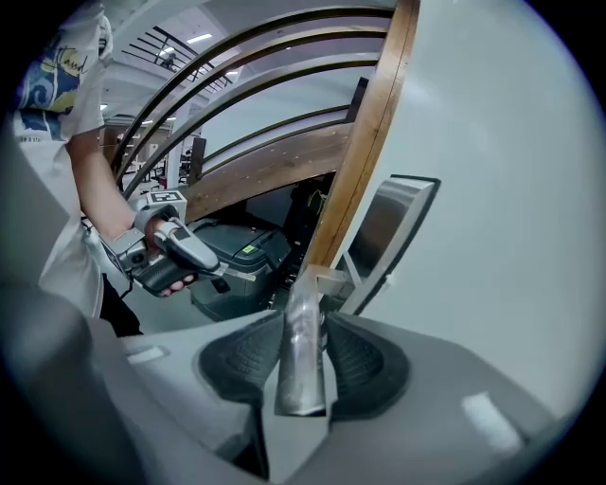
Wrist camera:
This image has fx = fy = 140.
How far does the surface at <281, 332> sit from the spot located at <303, 365> (inches)? -> 1.1
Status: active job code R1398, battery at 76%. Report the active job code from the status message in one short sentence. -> The active job code is R1398.
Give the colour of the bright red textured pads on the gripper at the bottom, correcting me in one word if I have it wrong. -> Black
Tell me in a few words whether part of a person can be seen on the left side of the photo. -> Yes, part of a person is visible.
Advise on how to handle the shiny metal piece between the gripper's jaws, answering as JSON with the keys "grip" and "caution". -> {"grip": "firm and centred between both jaws", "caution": "move slowly, as smooth metal can slip"}
